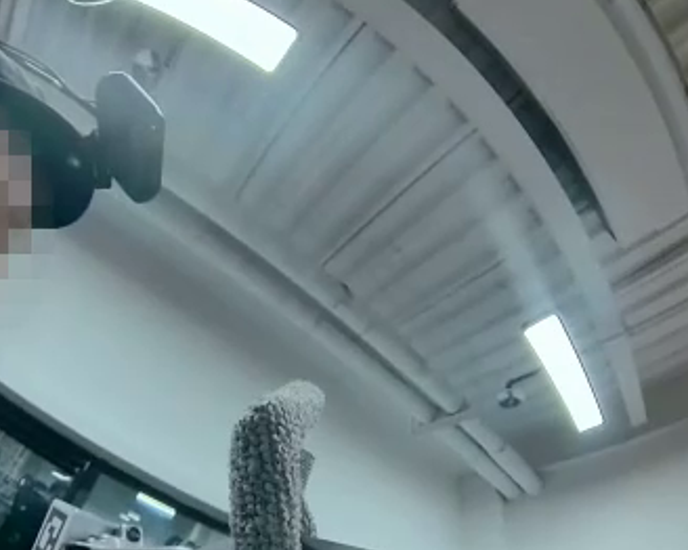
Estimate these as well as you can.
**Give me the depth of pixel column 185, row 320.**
The camera is 220.5 cm from pixel column 185, row 320.

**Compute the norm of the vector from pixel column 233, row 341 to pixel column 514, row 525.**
Best guess: 357.2 cm.

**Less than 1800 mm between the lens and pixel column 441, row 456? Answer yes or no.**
No.

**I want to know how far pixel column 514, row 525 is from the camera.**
It's about 265.9 cm away.

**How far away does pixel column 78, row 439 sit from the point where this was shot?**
Depth: 122.5 cm.

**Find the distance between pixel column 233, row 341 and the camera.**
The depth is 237.6 cm.

